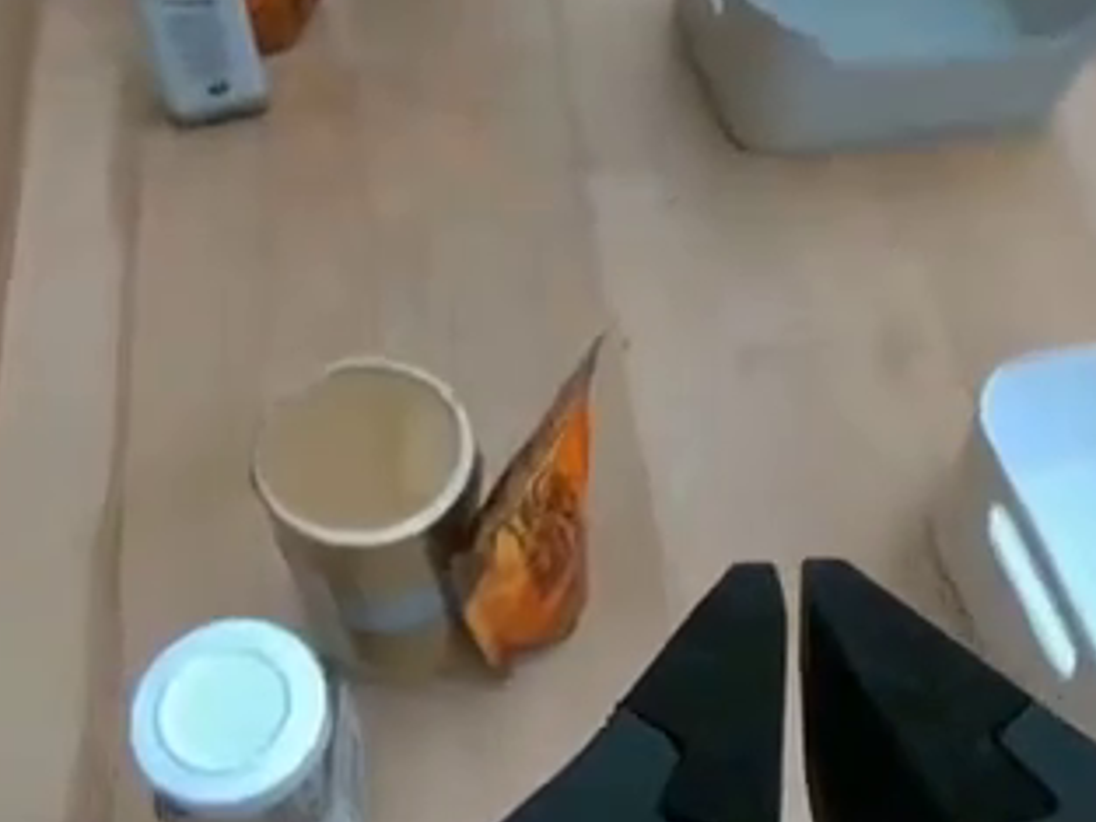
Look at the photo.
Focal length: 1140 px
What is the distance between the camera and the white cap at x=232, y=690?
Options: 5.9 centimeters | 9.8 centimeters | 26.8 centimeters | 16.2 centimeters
26.8 centimeters
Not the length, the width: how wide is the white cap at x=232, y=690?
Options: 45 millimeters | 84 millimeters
45 millimeters
